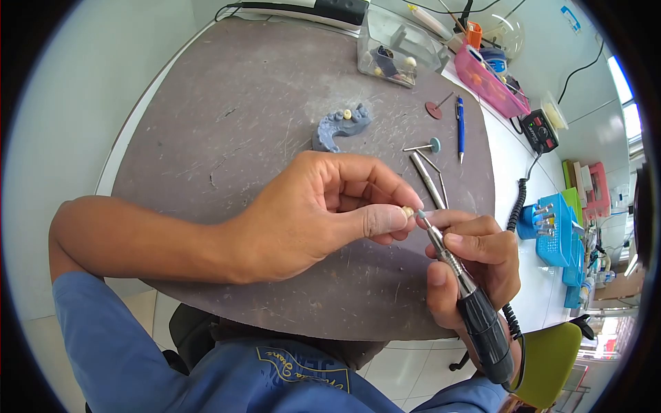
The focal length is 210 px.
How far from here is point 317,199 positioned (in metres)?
0.13

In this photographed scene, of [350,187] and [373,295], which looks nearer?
[350,187]

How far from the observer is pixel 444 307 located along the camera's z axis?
4.28 inches

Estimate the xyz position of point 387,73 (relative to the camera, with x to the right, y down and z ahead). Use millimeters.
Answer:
(76, -179, 217)

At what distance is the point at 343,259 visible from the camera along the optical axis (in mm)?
187

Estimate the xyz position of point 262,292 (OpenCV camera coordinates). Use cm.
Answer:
(-5.6, 6.6, 16.8)

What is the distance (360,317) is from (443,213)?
12.0cm

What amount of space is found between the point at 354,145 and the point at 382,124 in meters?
0.05

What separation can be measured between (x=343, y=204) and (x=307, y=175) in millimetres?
52

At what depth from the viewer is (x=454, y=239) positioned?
112mm

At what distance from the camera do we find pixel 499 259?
9.1cm

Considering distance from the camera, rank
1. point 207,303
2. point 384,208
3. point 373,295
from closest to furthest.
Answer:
1. point 384,208
2. point 207,303
3. point 373,295

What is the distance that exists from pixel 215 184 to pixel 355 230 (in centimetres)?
13.1

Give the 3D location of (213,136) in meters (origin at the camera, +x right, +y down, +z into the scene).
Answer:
(-0.112, -0.078, 0.177)

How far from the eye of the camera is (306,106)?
0.20 m

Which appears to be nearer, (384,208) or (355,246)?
(384,208)

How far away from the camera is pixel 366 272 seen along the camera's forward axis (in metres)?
0.19

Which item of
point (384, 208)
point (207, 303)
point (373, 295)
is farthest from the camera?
point (373, 295)

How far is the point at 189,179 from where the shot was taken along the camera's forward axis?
6.54 inches

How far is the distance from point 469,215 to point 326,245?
0.349 feet

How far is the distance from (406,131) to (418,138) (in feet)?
0.06

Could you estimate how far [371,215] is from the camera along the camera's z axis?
0.13 meters
